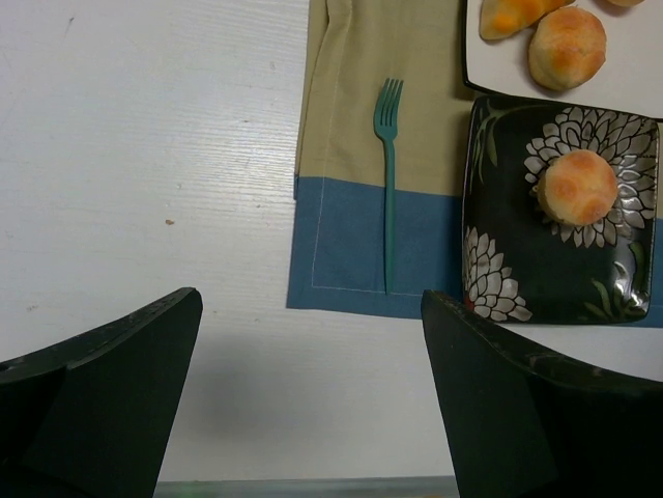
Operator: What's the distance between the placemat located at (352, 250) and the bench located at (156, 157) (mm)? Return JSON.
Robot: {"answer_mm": 174}
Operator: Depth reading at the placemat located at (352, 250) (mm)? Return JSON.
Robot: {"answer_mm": 345}
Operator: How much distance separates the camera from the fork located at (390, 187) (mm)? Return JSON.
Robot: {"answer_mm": 347}
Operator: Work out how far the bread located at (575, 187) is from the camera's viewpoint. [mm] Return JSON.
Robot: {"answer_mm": 336}
